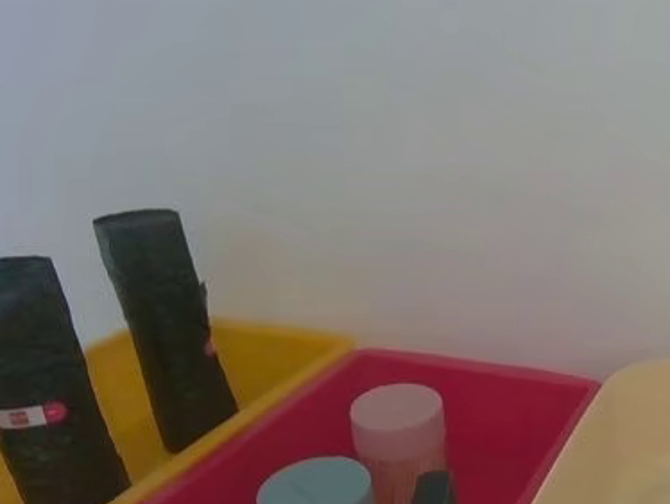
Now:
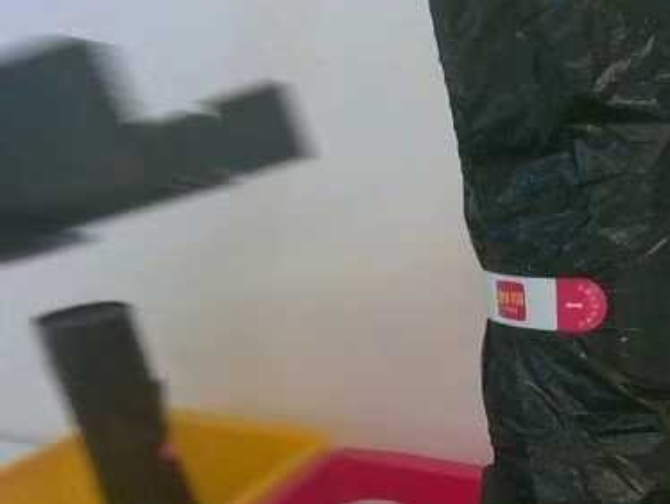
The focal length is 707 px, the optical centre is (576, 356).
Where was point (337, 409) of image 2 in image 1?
[358, 318]
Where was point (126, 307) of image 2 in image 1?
[176, 215]
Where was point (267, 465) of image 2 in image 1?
[297, 365]
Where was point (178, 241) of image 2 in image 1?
[209, 158]
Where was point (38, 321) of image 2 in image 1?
[97, 222]
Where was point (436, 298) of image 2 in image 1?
[453, 212]
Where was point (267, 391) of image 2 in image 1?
[292, 301]
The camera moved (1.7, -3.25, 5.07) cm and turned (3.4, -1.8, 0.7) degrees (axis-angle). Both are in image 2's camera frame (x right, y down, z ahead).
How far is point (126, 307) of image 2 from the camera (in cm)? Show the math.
In image 1: (176, 215)
Lens distortion: small
With the camera's turn undone = (176, 215) rotated by (-3.4, 1.8, -0.7) degrees = (207, 265)
Shift in x = 207 - 126 = 81 px
Pixels from centre = 207 - 576 = -369 px
Depth = (focal length * move right - pixels from centre * move ahead) / shift = (707 * 1.7 - (-369) * 5.07) / 81 = (1201.9 - (-1870.83)) / 81 = 3072.73 / 81 = 37.9 cm
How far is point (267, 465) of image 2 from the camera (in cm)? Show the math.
In image 1: (297, 365)
Lens distortion: small
With the camera's turn undone = (297, 365) rotated by (-3.4, 1.8, -0.7) degrees = (322, 410)
Shift in x = 322 - 267 = 55 px
Pixels from centre = 322 - 576 = -254 px
Depth = (focal length * move right - pixels from centre * move ahead) / shift = (707 * 1.7 - (-254) * 5.07) / 55 = (1201.9 - (-1287.78)) / 55 = 2489.68 / 55 = 45.3 cm
